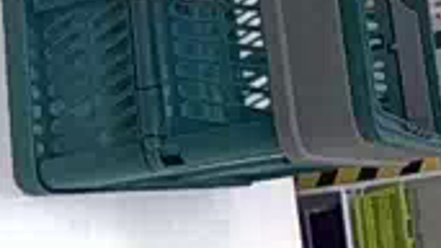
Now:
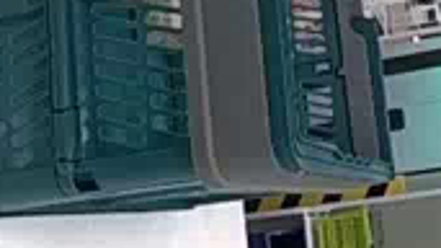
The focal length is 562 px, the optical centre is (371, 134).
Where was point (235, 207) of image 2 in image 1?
[287, 185]
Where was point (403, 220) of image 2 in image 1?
[439, 197]
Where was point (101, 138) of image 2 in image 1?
[184, 114]
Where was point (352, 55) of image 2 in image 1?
[403, 30]
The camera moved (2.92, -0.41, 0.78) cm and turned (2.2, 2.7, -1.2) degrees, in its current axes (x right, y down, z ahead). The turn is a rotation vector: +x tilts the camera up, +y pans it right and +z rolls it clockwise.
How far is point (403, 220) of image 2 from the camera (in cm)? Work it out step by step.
Match in image 1: (439, 197)
Lens distortion: small
With the camera's turn undone = (439, 197) rotated by (-2.2, -2.7, 1.2) degrees = (411, 220)
Parallax in x = 411 - 403 = 8 px, too small to triangulate
Estimated depth: about 235.5 cm
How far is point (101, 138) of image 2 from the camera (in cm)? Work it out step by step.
Match in image 1: (184, 114)
Lens distortion: small
With the camera's turn undone = (184, 114) rotated by (-2.2, -2.7, 1.2) degrees = (154, 131)
Parallax in x = 154 - 101 = 53 px
Pixels from centre = 154 - 371 = -217 px
Depth = (focal length * move right - pixels from centre * move ahead) / parallax = (562 * 2.92 - (-217) * 0.78) / 53 = (1641.04 - (-169.26)) / 53 = 1810.3 / 53 = 34.2 cm
